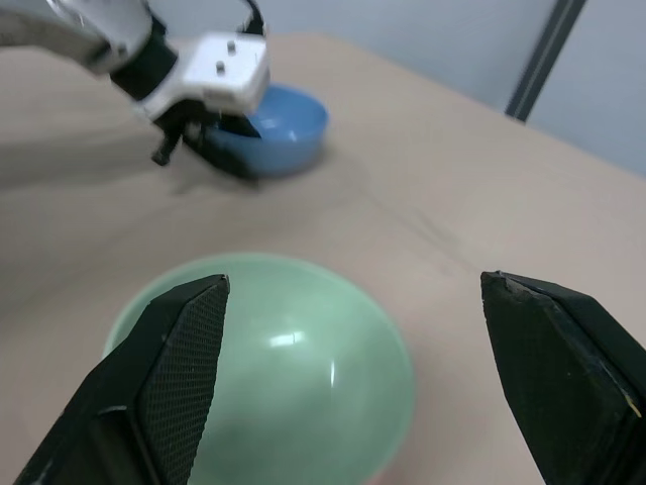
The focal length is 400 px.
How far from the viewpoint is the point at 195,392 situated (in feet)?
0.253

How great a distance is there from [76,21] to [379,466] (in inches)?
11.29

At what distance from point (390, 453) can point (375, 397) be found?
0.043 meters

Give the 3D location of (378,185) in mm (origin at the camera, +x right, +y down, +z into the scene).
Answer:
(64, -60, 420)

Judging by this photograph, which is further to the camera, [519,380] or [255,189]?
[255,189]

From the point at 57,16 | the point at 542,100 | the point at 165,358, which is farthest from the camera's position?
the point at 542,100

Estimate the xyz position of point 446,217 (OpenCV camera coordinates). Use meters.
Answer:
(0.129, -0.025, 0.397)

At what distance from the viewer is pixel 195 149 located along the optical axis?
1.060ft

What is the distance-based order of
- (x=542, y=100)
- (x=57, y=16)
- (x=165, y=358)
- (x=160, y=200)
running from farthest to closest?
(x=542, y=100), (x=160, y=200), (x=57, y=16), (x=165, y=358)

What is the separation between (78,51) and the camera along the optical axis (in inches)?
9.78

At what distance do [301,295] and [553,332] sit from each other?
189 mm

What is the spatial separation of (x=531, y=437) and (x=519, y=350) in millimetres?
16

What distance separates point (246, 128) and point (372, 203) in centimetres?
13.9

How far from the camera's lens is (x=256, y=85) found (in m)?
0.267

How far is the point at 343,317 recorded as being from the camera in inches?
9.66

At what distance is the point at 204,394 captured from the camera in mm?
83

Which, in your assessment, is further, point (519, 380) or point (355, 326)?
point (355, 326)

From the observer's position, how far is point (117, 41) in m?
0.249

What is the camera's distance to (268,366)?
240mm

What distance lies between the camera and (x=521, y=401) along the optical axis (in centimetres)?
8.0

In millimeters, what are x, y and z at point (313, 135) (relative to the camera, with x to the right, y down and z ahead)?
(-4, -99, 372)

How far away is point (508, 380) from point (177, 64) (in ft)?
0.942

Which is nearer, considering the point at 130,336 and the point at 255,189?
the point at 130,336
